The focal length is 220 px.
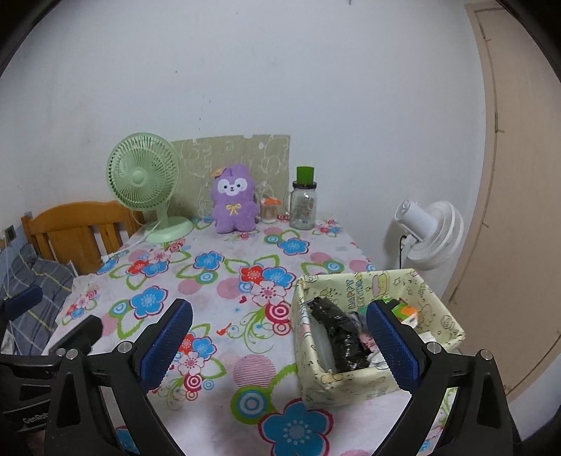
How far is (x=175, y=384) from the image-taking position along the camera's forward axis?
0.22 metres

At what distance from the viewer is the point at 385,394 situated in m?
0.20

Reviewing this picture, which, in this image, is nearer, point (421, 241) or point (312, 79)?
point (312, 79)

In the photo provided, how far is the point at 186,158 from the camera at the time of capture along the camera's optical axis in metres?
0.65

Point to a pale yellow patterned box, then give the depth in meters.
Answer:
(343, 384), 0.149 meters

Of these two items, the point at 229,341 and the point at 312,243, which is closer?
the point at 229,341

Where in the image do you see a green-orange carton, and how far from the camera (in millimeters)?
(403, 310), 228 millimeters

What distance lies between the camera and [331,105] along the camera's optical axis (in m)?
0.61

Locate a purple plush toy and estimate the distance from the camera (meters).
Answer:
(234, 200), 0.613 meters

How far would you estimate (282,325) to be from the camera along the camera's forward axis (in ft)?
1.08

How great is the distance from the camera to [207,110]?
584 mm

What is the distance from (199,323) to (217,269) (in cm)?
16.0

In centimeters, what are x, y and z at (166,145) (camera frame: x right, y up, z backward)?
(-27.8, 23.6, -44.6)

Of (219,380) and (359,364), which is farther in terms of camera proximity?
(219,380)

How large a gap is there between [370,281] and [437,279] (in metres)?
1.08

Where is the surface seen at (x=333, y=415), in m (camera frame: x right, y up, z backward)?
(0.065, -0.210, -0.189)

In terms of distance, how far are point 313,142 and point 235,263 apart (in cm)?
47.8

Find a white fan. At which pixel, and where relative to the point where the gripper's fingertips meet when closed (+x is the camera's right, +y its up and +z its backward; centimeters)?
(429, 235), offset (55.1, 5.6, -52.3)

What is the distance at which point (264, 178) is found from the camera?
0.71 m

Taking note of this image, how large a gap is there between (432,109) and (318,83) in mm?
516

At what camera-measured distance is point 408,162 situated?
0.72 metres
